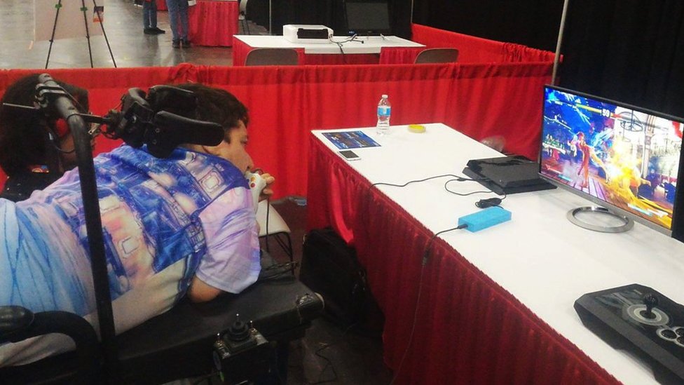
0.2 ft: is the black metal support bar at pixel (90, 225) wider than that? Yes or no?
No.

